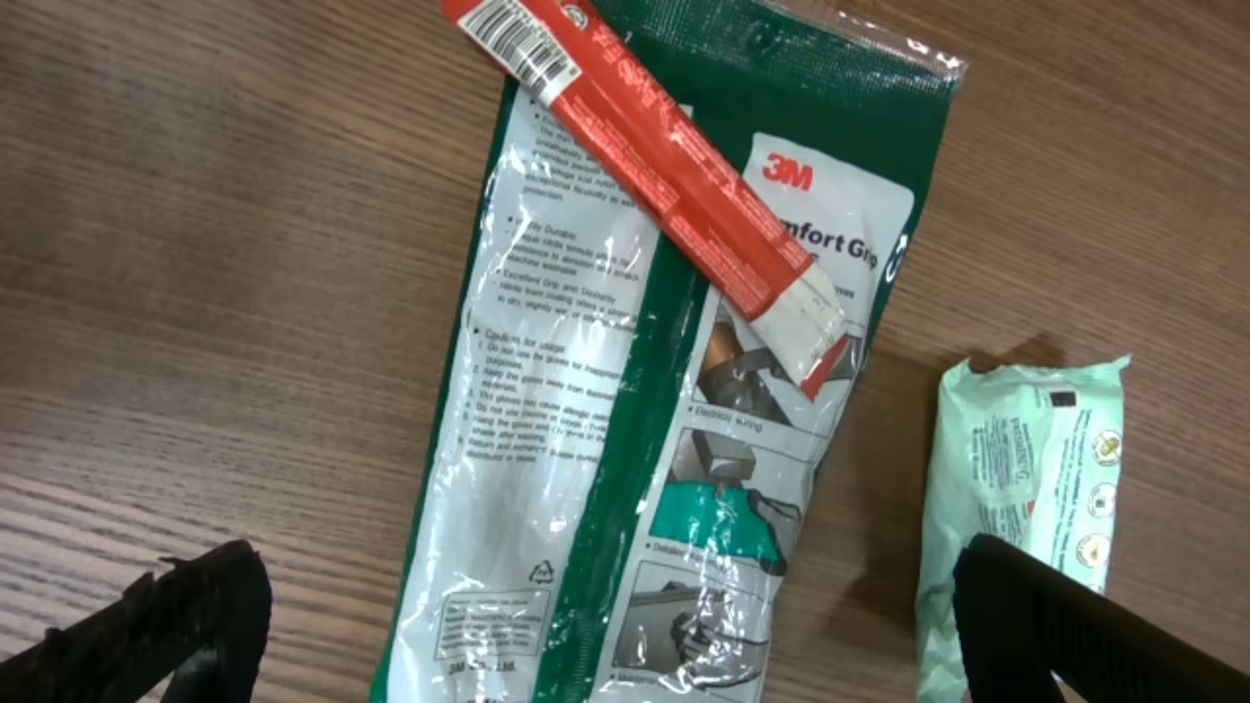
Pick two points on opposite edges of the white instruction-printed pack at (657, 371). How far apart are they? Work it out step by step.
True size ≈ 12.4 cm
Endpoints: (460, 314), (836, 424)
Apparent size = √((836 - 460)² + (424 - 314)²) = 392 px
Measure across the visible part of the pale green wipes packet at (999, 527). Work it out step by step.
True size ≈ 6.8 cm
Endpoints: (923, 521), (1110, 537)
Apparent size = √((1110 - 923)² + (537 - 521)²) = 188 px
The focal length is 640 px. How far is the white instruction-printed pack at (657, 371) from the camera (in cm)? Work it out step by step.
Distance from the camera = focal length · true size / apparent size = 640 · 12.4 / 392 = 20.2 cm
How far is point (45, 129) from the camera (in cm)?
17.0
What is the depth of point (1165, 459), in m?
0.253
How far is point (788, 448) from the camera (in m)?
0.205
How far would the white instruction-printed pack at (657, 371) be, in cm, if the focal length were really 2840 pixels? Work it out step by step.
Distance from the camera = focal length · true size / apparent size = 2840 · 12.4 / 392 = 89.8 cm
